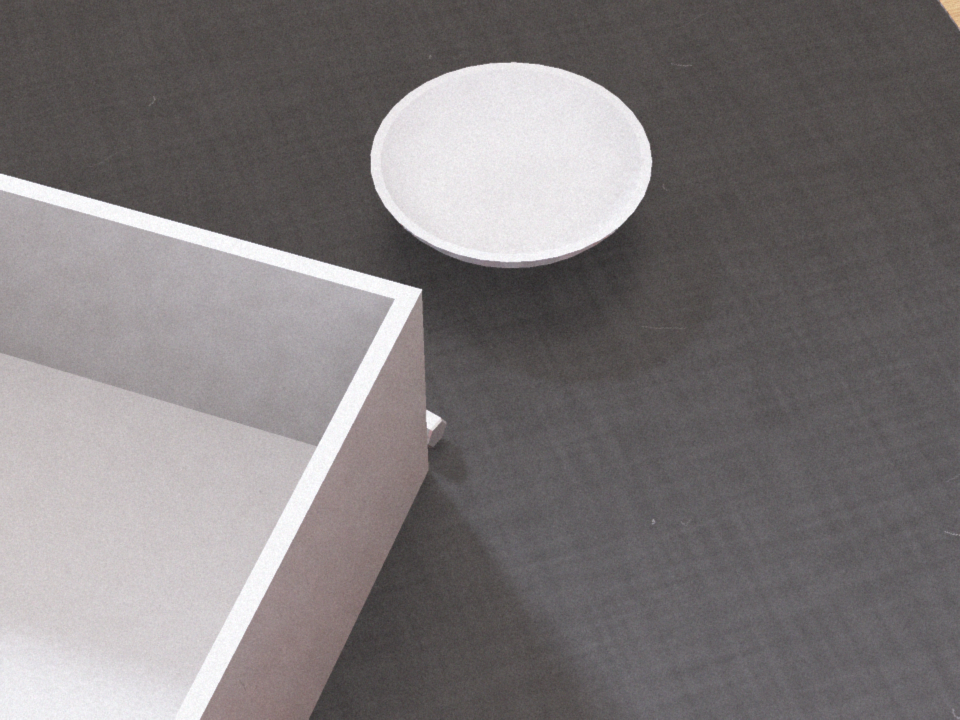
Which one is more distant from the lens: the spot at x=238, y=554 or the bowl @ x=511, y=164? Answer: The bowl @ x=511, y=164
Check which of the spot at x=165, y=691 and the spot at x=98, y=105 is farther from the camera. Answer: The spot at x=98, y=105
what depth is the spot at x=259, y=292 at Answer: 22.0in
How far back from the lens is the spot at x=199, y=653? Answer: 22.0in
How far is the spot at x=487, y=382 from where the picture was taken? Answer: 24.4in
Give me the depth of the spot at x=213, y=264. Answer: 21.9in
